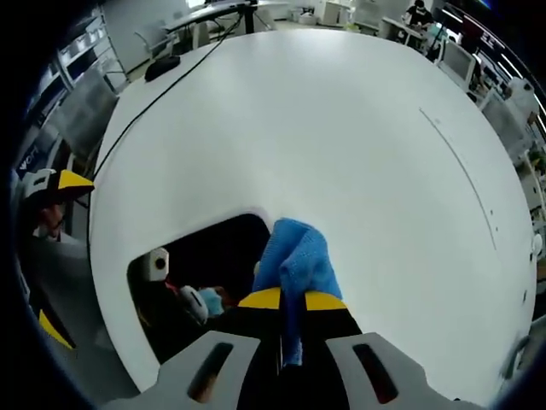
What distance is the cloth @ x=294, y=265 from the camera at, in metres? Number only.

0.102

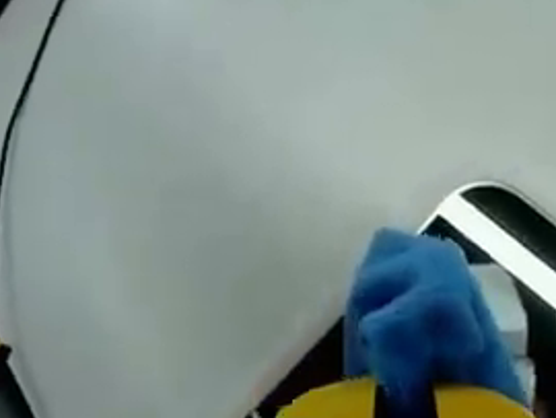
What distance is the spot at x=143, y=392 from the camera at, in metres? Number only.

0.176

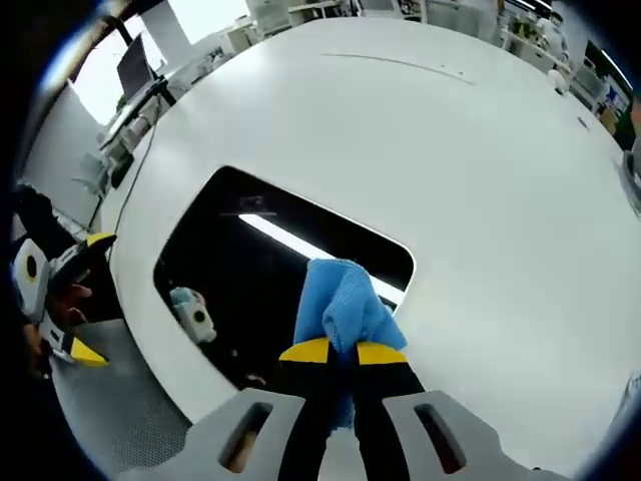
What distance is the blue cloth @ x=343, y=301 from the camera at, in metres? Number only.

0.105

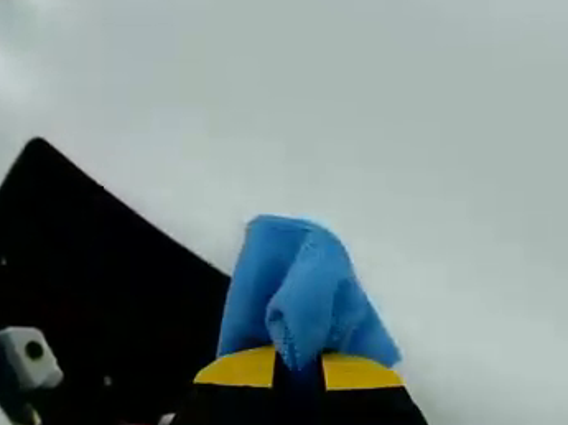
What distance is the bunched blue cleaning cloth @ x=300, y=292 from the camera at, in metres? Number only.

0.106

